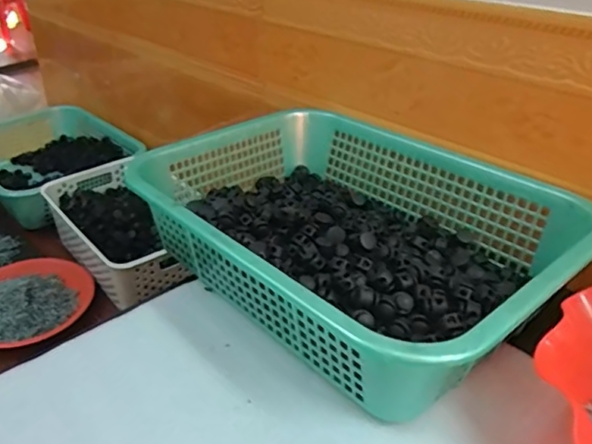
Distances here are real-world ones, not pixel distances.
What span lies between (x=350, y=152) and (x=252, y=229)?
224 mm

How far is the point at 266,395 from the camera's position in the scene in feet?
1.490

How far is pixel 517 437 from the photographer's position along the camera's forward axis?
43.4cm

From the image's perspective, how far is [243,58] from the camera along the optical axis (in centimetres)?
80.5

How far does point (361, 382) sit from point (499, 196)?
269 mm

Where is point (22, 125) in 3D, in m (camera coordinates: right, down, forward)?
(-0.639, -0.224, 1.243)

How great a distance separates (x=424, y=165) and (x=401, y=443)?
1.047 feet

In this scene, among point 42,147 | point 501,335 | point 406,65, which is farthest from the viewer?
point 42,147

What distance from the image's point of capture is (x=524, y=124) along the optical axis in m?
0.551

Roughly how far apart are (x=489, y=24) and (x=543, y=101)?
0.290 ft

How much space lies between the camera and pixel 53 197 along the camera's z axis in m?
0.964

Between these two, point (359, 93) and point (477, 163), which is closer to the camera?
point (477, 163)

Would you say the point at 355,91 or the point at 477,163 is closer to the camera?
the point at 477,163

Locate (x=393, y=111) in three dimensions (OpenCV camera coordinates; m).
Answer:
(0.114, -0.131, 0.669)

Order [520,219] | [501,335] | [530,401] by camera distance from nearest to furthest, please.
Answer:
[501,335]
[530,401]
[520,219]

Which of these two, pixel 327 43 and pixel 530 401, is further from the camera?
pixel 327 43

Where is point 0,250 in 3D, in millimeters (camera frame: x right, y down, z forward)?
(-520, 52, 948)

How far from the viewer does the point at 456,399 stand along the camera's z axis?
461mm

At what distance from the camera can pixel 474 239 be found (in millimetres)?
599

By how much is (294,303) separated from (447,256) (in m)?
0.202

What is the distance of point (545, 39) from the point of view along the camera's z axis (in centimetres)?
51.2

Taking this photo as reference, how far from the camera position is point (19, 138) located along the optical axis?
1247 mm
